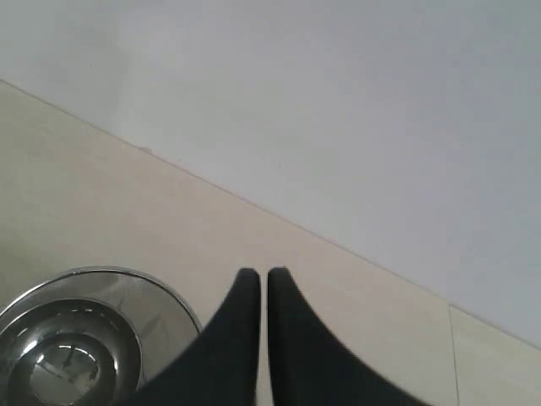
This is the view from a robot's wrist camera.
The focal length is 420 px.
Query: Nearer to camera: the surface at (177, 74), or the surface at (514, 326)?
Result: surface at (177, 74)
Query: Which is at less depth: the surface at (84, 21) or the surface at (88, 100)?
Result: surface at (84, 21)
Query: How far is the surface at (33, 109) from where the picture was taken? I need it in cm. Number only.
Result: 60.4
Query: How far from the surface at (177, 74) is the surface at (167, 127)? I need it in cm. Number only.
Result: 9.0
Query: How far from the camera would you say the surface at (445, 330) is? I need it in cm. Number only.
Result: 63.6
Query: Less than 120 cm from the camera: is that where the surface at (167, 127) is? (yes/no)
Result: yes
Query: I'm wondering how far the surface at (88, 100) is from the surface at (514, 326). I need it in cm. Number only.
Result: 73.6
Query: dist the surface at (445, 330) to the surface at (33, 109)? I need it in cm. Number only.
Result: 68.8
